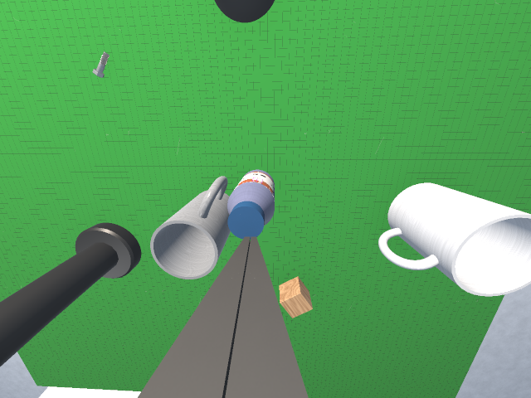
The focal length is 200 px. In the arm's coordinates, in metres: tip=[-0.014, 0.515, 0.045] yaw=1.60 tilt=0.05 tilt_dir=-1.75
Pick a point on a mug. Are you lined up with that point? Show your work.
Mug: pixel (188, 241)
Spot straight below the gripper: (251, 235)
Error right in the image ≈ -0.088 m
Error up in the image ≈ -0.051 m
Image right, in the arm's axes = (cos(yaw), sin(yaw)) = (cos(1.60), sin(1.60)) = (-0.029, 1.000)
Image up, in the arm's axes = (-sin(yaw), cos(yaw)) = (-1.000, -0.029)
Move = error right × image right + error up × image up = -0.088 × (-0.029, 1.000) + (-0.051) × (-1.000, -0.029) = (0.054, -0.087) m
Target = tip + move = (-0.014, 0.515) + (0.054, -0.087) = (0.040, 0.428) m
Distance to move = √(0.054² + (-0.087)²) = 0.102 m
Lined up (within 0.02 m)? 0.102 ≥ 0.02, so no
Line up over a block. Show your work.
Block: pixel (294, 297)
Spot straight below the gripper: (251, 235)
Error right in the image ≈ 0.054 m
Error up in the image ≈ -0.144 m
Image right, in the arm's axes = (cos(yaw), sin(yaw)) = (cos(1.60), sin(1.60)) = (-0.029, 1.000)
Image up, in the arm's axes = (-sin(yaw), cos(yaw)) = (-1.000, -0.029)
Move = error right × image right + error up × image up = 0.054 × (-0.029, 1.000) + (-0.144) × (-1.000, -0.029) = (0.142, 0.058) m
Target = tip + move = (-0.014, 0.515) + (0.142, 0.058) = (0.128, 0.573) m
Distance to move = √(0.142² + 0.058²) = 0.153 m
Already lined up (within 0.02 m)? 0.153 ≥ 0.02, so no
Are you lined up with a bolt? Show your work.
Bolt: pixel (101, 65)
Spot straight below the gripper: (251, 235)
Error right in the image ≈ -0.186 m
Error up in the image ≈ 0.150 m
Image right, in the arm's axes = (cos(yaw), sin(yaw)) = (cos(1.60), sin(1.60)) = (-0.029, 1.000)
Image up, in the arm's axes = (-sin(yaw), cos(yaw)) = (-1.000, -0.029)
Move = error right × image right + error up × image up = -0.186 × (-0.029, 1.000) + 0.150 × (-1.000, -0.029) = (-0.145, -0.190) m
Target = tip + move = (-0.014, 0.515) + (-0.145, -0.190) = (-0.159, 0.325) m
Distance to move = √((-0.145)² + (-0.190)²) = 0.239 m
Lined up (within 0.02 m)? 0.239 ≥ 0.02, so no
